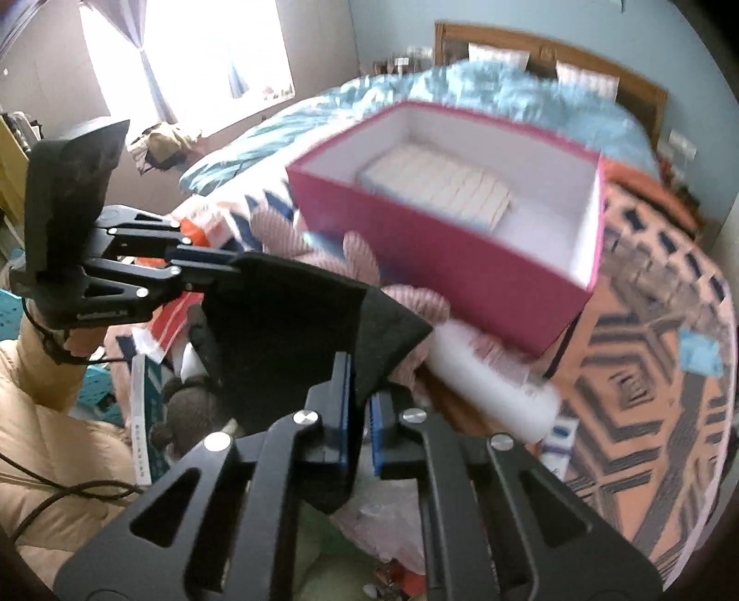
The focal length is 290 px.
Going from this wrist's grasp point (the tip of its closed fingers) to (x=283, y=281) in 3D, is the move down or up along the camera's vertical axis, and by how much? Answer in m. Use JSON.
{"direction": "up", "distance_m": 0.042}

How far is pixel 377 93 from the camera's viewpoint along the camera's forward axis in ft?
3.239

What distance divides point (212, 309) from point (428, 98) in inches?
49.26

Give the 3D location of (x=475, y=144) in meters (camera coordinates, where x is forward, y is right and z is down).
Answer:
(0.329, 0.160, -0.201)

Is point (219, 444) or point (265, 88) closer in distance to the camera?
point (219, 444)

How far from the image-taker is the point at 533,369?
20.1cm

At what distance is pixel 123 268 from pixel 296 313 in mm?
110

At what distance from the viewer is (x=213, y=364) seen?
0.164m

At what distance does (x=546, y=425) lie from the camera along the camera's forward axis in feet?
0.465

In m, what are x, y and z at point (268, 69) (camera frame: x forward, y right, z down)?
(1.788, -0.769, -1.884)

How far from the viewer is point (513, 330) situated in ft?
0.648

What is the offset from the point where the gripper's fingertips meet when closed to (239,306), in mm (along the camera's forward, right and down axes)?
(36, -75, -27)

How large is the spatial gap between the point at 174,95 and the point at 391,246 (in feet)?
7.808

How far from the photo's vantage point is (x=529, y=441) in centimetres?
14.6

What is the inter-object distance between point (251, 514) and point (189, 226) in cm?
35.0

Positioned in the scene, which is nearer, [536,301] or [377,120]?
[536,301]

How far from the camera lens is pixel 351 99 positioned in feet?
3.598

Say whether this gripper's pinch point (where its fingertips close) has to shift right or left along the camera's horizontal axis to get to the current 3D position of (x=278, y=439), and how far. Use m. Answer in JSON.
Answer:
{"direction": "left", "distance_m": 0.023}

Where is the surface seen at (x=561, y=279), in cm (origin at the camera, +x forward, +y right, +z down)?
(13.6, 11.8, -0.7)

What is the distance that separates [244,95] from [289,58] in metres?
0.503

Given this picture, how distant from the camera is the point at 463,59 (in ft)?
4.738

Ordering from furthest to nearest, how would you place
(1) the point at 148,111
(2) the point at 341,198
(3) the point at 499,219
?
(1) the point at 148,111, (3) the point at 499,219, (2) the point at 341,198

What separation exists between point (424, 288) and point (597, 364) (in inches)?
7.33

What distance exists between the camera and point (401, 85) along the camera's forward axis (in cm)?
118.6

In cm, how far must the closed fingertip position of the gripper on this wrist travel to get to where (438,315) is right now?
5.1

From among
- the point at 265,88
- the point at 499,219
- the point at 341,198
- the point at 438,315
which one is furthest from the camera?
the point at 265,88

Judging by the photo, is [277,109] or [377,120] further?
[277,109]
